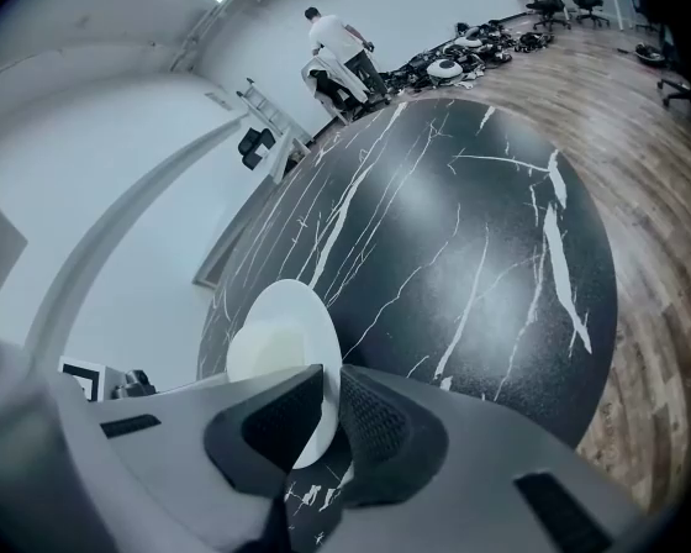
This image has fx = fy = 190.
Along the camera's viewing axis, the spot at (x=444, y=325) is 0.111 metres out.
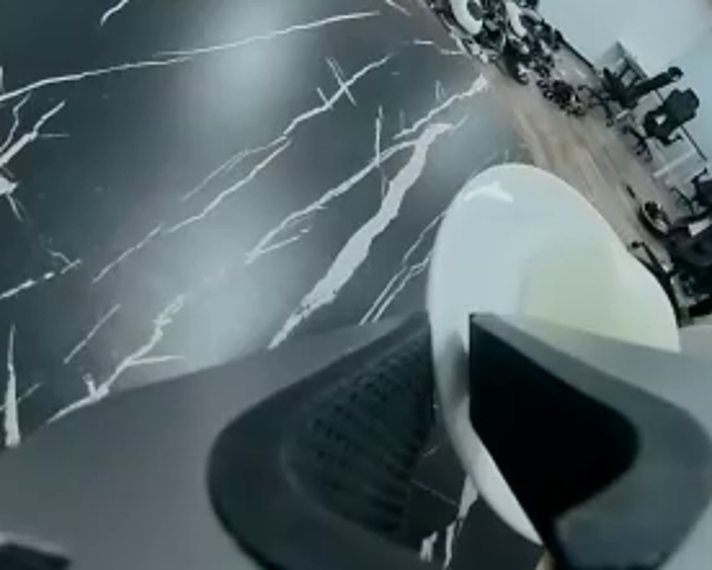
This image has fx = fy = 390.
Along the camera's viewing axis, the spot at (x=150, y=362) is 0.178 metres out.
